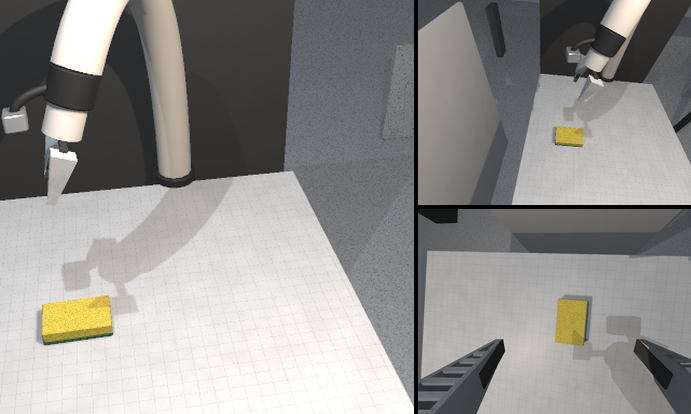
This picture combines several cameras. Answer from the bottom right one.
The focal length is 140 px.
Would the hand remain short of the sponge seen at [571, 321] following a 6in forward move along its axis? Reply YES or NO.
YES
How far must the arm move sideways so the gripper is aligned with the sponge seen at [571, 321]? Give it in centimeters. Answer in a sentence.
The left/right displacement of the sponge seen at [571, 321] relative to the tool tip is 2.9cm right.
